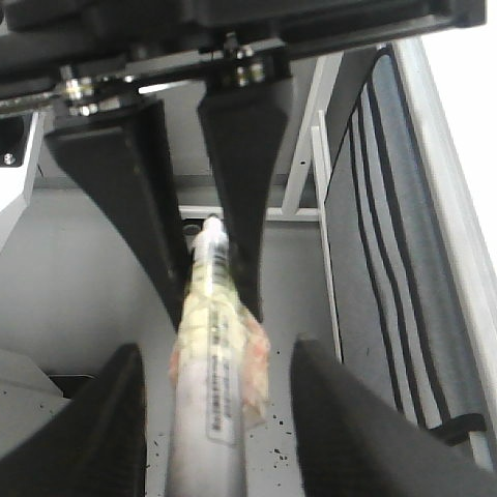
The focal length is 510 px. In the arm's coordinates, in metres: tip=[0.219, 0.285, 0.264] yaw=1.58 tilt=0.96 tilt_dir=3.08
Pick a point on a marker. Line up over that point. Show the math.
Marker: at (215, 353)
Where the gripper would land: (222, 375)
Error right in the image ≈ -0.002 m
Error up in the image ≈ 0.000 m
Image right, in the arm's axes = (cos(yaw), sin(yaw)) = (cos(1.58), sin(1.58)) = (-0.009, 1.000)
Image up, in the arm's axes = (-sin(yaw), cos(yaw)) = (-1.000, -0.009)
Move = error right × image right + error up × image up = -0.002 × (-0.009, 1.000) + 0.000 × (-1.000, -0.009) = (0.000, -0.002) m
New position = tip + move = (0.219, 0.285) + (0.000, -0.002) = (0.219, 0.283) m
Distance to move = √(0.000² + (-0.002)²) = 0.002 m
Lined up to begin with (within 0.02 m)? 0.002 < 0.02, so yes
